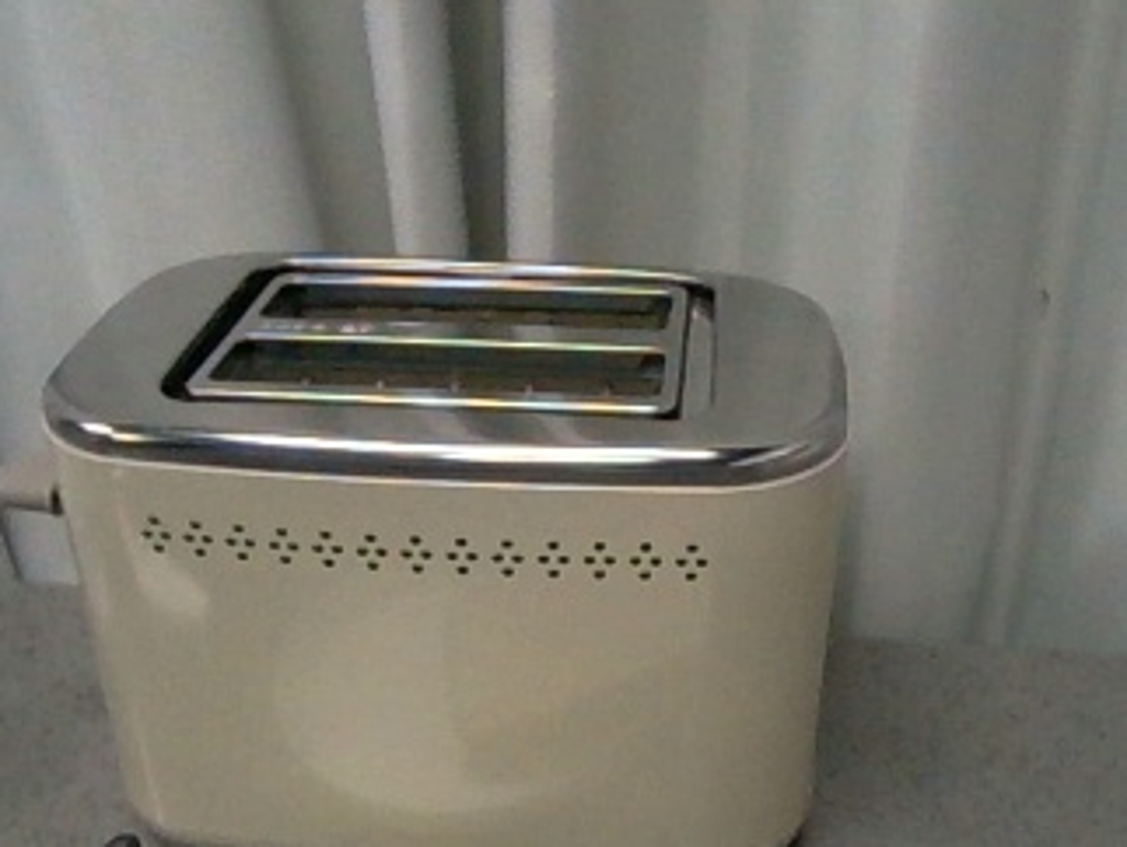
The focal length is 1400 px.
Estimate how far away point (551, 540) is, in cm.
40.5
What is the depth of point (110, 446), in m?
0.41
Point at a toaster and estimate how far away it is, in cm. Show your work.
Pixel: (460, 544)
Endpoints: (79, 564), (831, 589)
Size in the image = sqrt((831 - 79)^2 + (589 - 564)^2) = 752 px
Physical size ≈ 23.6 cm
Distance from the camera = focal length * physical size / size in the image = 1400 * 23.6 / 752 = 43.9 cm
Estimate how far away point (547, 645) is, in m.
0.42
